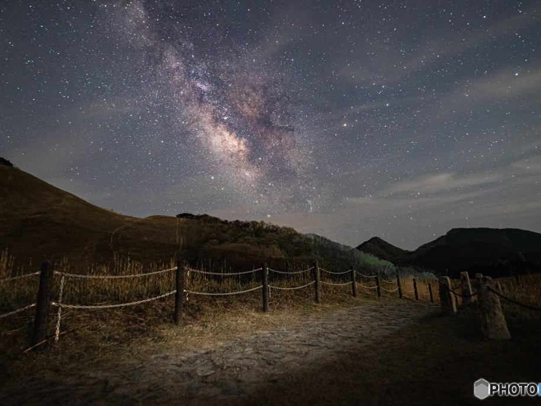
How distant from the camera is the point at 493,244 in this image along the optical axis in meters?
53.3

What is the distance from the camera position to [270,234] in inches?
992

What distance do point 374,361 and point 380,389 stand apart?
1165 mm

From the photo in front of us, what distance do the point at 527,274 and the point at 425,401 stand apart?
25975 mm

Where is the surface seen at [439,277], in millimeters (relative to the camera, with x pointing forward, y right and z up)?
(8365, 5008, -2237)

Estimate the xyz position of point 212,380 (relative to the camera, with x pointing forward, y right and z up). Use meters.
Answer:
(4.13, -0.84, -2.58)

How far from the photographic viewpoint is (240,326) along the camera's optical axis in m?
7.54

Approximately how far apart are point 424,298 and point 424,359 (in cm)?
1469

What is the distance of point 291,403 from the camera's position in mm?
3252

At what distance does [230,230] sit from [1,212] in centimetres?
1696

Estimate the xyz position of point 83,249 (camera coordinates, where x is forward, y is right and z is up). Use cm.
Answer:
(1958, -1277, -324)

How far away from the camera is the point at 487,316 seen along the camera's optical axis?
497cm

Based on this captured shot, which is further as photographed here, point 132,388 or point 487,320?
point 487,320

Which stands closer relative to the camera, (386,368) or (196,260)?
(386,368)

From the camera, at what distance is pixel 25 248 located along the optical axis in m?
18.3

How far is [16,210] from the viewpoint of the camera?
21.9 m

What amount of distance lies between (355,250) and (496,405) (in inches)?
991

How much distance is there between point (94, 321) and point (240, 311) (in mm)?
4069

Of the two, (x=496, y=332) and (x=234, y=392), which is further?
(x=496, y=332)

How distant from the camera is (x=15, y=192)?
78.3 ft

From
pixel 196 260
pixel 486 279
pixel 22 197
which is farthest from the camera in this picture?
pixel 22 197

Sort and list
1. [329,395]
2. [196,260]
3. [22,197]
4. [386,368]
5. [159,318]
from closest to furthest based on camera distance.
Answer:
[329,395]
[386,368]
[159,318]
[196,260]
[22,197]

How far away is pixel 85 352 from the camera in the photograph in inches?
204
